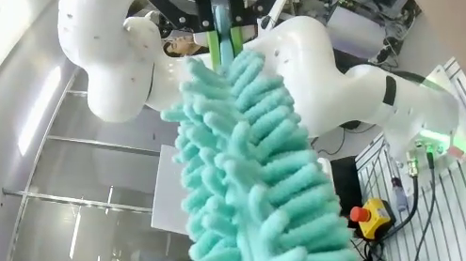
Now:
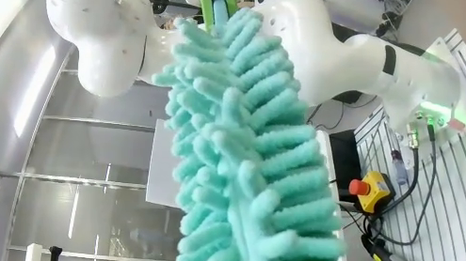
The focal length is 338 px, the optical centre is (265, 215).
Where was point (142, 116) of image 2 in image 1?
[146, 140]
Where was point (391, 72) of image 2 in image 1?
[391, 103]
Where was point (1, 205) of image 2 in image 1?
[4, 222]
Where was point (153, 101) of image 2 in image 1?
[157, 125]
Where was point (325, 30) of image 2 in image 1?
[327, 62]
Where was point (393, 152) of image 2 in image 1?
[394, 179]
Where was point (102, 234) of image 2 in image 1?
[103, 255]
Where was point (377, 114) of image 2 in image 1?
[378, 141]
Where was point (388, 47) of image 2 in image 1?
[388, 77]
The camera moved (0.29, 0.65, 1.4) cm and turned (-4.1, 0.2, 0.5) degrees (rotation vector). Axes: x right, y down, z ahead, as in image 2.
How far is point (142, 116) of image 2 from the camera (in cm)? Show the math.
Same point in image 1: (146, 140)
Lens distortion: too large to triangulate
Depth ≈ 294.4 cm
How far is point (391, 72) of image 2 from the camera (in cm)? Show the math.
Same point in image 1: (391, 103)
Lens distortion: too large to triangulate
Depth ≈ 54.1 cm
